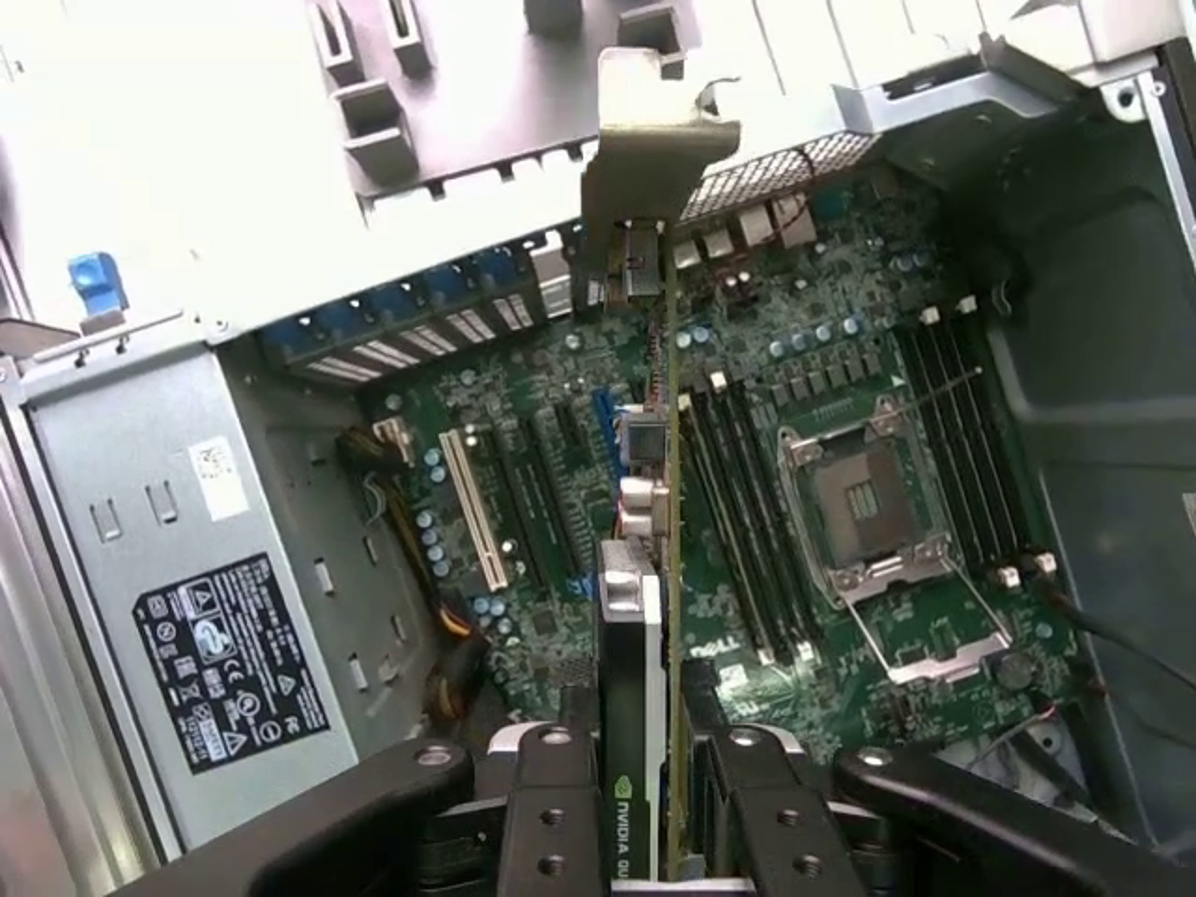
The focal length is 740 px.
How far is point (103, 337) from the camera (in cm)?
24.3
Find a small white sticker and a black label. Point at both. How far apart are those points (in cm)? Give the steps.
Small white sticker: pixel (213, 462), depth ~ 24.5 cm
Black label: pixel (217, 634), depth ~ 24.6 cm
Difference across the image ~ 5.8 cm
Depth difference = 24.6 - 24.5 = 0.1 cm
Straight-line distance = sqrt(difference across the image**2 + depth difference**2) = sqrt(5.8**2 + 0.1**2) = 5.8 cm
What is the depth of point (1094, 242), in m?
0.302
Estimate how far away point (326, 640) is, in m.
0.256
